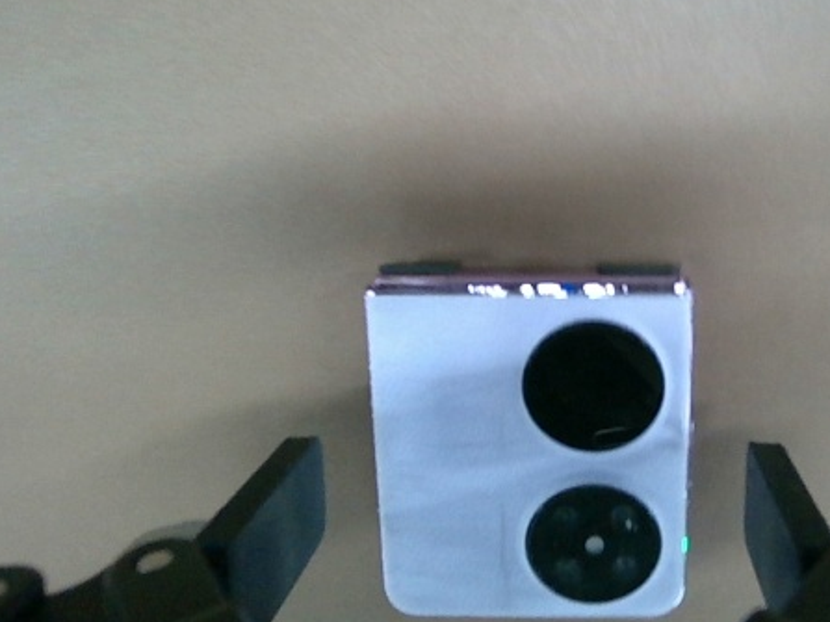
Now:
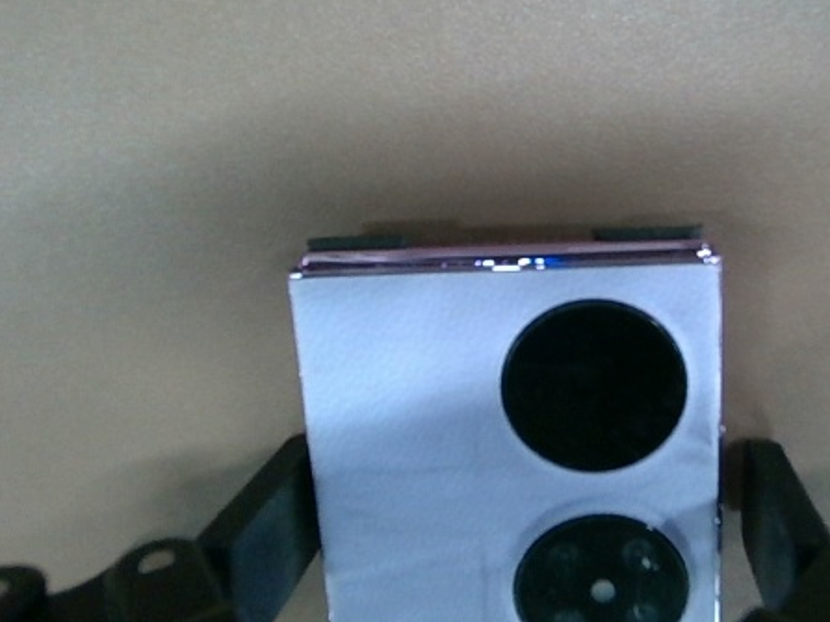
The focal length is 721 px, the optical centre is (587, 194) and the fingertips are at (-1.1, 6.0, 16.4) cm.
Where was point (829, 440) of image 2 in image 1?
[783, 413]
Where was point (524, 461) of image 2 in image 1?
[538, 441]
